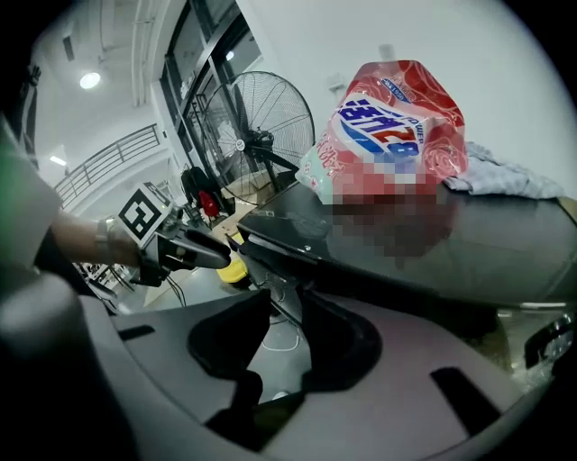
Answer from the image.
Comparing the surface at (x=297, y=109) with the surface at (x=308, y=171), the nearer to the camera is the surface at (x=308, y=171).
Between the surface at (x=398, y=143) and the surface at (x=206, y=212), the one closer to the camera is the surface at (x=398, y=143).
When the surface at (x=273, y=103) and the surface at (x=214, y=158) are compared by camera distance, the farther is the surface at (x=214, y=158).
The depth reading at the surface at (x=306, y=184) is 23.1 cm.
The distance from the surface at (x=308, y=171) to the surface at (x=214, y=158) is 256.8 cm.
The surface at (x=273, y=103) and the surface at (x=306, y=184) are 62.8 cm apart.
